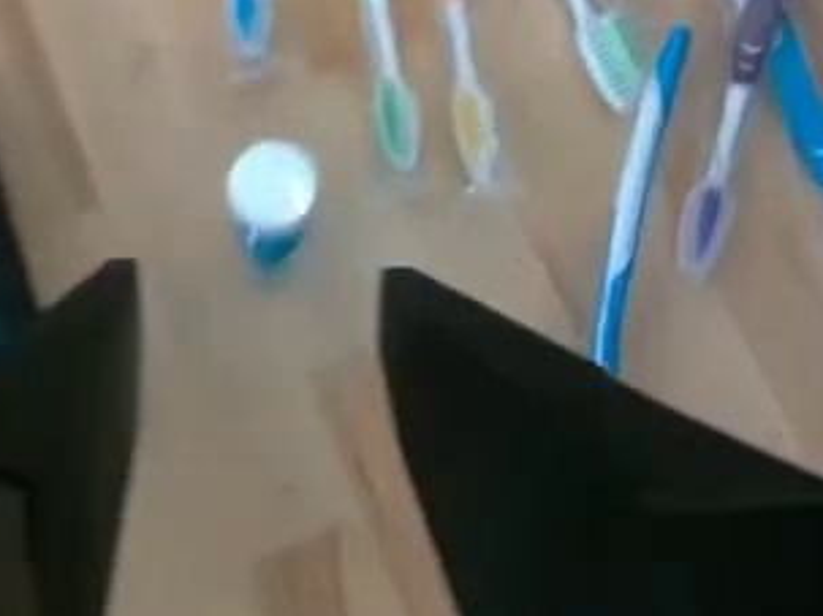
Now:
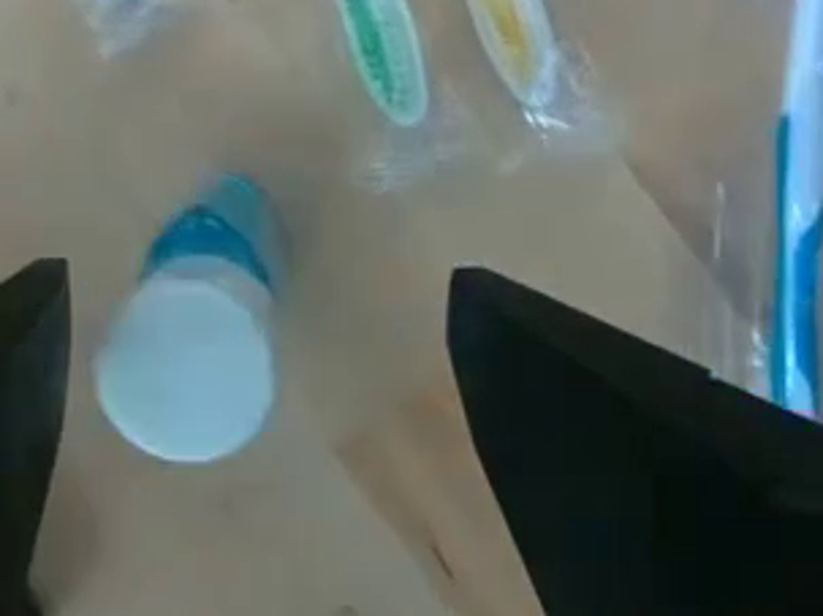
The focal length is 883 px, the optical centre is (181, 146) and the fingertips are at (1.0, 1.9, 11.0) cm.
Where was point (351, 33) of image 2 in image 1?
[379, 111]
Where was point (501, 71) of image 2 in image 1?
[461, 153]
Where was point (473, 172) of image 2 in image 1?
[434, 208]
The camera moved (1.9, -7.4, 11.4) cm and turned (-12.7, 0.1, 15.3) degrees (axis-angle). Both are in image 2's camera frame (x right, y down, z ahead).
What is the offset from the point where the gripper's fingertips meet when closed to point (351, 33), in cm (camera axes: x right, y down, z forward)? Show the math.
In image 1: (379, 111)
Lens distortion: small
Without the rotation = (379, 111) rotated by (12.7, -0.1, -15.3) degrees = (342, -142)
Parallax in y = -142 − 33 = -175 px
Pixels from centre = -142 − 146 = -288 px
Depth = (focal length × move down − pixels from centre × move ahead) ÷ parallax = (883 × (-7.4) − (-288) × 11.4) ÷ (-175) = (-6534.2 − (-3283.2)) ÷ (-175) = -3251 ÷ (-175) = 18.6 cm
Right of the camera = (x − centre x) × depth ÷ focal length = (351 − 181) × 18.6 ÷ 883 = 3.6 cm
Down from the camera = (y − centre y) × depth ÷ focal length = (33 − 146) × 18.6 ÷ 883 = -2.4 cm
From the fingertips = (right, down, depth) − fingertips = (3.6, -2.4, 18.6) − (1.0, 1.9, 11.0) = (2.6, -4.3, 7.6) cm
Between the fingers? no
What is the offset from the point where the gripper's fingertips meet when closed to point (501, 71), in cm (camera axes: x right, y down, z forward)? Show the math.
In image 1: (461, 153)
Lens distortion: small
Without the rotation = (461, 153) rotated by (12.7, -0.1, -15.3) degrees = (433, -121)
Parallax in y = -121 − 71 = -192 px
Pixels from centre = -121 − 146 = -267 px
Depth = (focal length × move down − pixels from centre × move ahead) ÷ parallax = (883 × (-7.4) − (-267) × 11.4) ÷ (-192) = (-6534.2 − (-3043.8)) ÷ (-192) = -3490.4 ÷ (-192) = 18.2 cm
Right of the camera = (x − centre x) × depth ÷ focal length = (501 − 181) × 18.2 ÷ 883 = 6.6 cm
Down from the camera = (y − centre y) × depth ÷ focal length = (71 − 146) × 18.2 ÷ 883 = -1.5 cm
From the fingertips = (right, down, depth) − fingertips = (6.6, -1.5, 18.2) − (1.0, 1.9, 11.0) = (5.6, -3.4, 7.2) cm
Between the fingers? no
